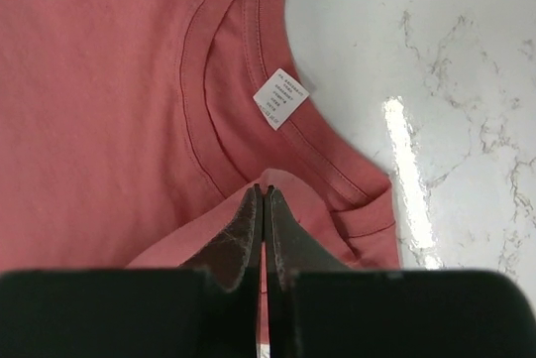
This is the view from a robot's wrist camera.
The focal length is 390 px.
> how wide is the white label near (x=281, y=94), more than 1.2 centimeters? Return a boolean.
true
> Q: distance between the pink cloth near (x=120, y=37) and the white label near (x=281, y=94)?
12.3 centimeters
> Work out how far the white label near (x=281, y=94) is from the camera's viewpoint.
25.0 centimeters
